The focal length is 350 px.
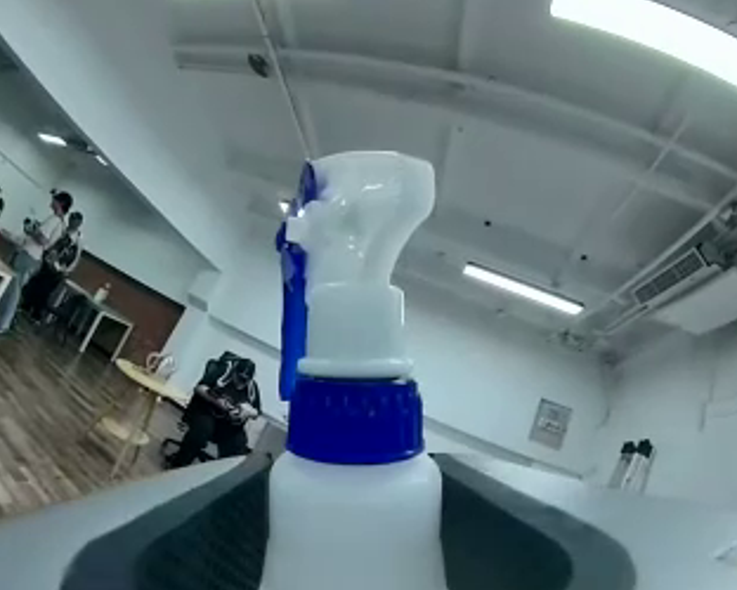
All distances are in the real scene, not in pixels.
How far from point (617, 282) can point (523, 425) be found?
1.981m

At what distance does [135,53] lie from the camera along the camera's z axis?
251.1 cm

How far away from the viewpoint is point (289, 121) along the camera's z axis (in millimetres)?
3345

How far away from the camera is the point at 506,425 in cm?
403.5

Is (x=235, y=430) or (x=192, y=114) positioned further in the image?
(x=192, y=114)

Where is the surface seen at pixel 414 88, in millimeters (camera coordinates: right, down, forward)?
(360, -1563, 2462)

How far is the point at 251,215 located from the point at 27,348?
138.72 inches

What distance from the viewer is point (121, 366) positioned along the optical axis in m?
2.195

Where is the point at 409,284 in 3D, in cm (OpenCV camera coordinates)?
(55.1, -14.2, 472.6)

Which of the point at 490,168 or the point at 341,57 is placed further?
the point at 490,168

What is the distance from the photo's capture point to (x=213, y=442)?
2.935m

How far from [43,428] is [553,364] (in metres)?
5.142

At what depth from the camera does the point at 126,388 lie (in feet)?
13.167

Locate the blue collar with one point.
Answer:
(353, 416)

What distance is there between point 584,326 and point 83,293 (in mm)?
7111

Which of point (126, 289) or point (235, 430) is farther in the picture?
point (126, 289)

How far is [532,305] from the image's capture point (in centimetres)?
414.9

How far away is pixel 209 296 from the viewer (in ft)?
15.915
